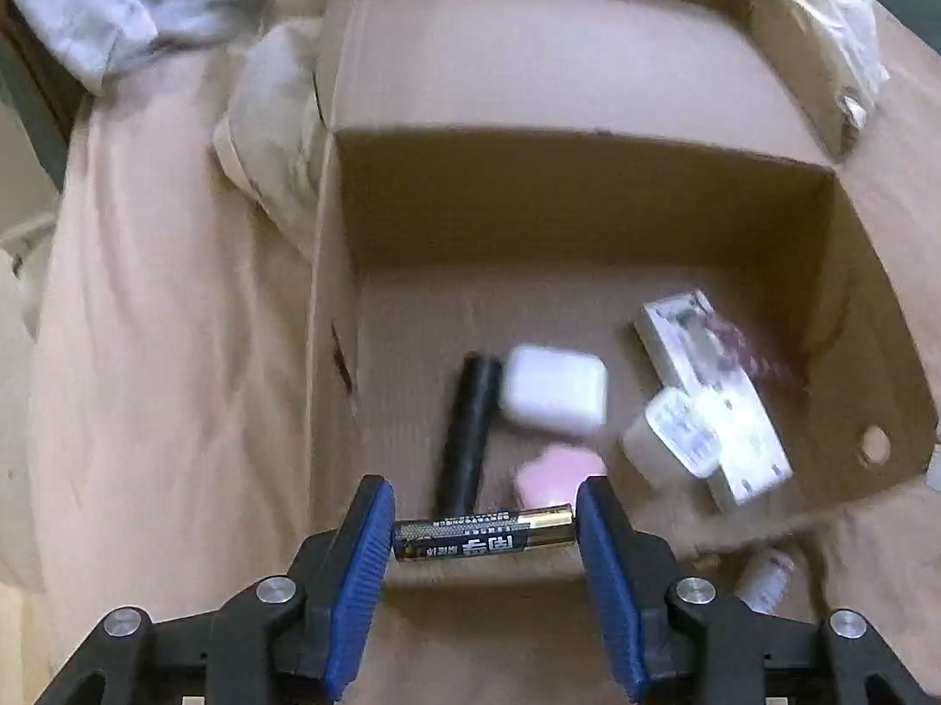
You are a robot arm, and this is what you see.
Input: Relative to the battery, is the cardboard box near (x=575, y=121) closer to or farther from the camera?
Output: farther
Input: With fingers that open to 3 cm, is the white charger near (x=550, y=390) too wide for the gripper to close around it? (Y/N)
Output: Y
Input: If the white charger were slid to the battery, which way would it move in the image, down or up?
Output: down
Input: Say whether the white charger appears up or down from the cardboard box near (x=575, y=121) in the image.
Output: down
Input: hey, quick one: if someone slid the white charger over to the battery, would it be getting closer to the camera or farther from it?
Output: closer
